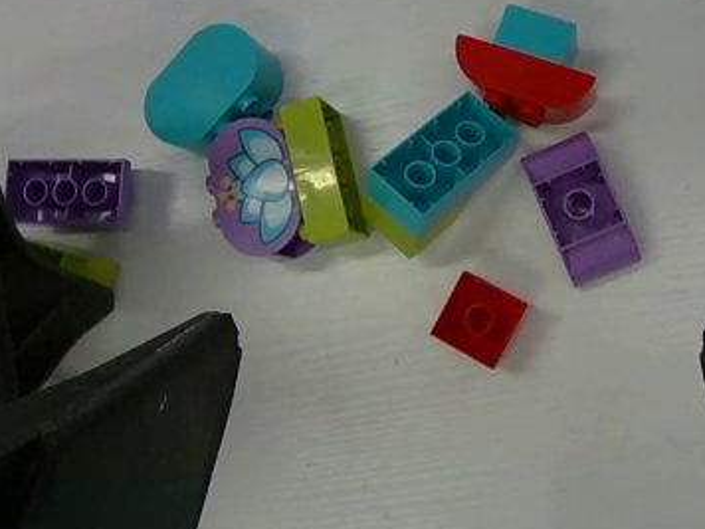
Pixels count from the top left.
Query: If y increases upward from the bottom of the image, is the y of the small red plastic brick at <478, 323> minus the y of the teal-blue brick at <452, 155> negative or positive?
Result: negative
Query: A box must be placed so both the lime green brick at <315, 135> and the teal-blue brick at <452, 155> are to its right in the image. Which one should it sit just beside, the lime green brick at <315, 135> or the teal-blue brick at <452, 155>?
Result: the lime green brick
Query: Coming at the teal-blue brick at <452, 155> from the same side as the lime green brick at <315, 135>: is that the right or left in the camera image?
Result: left
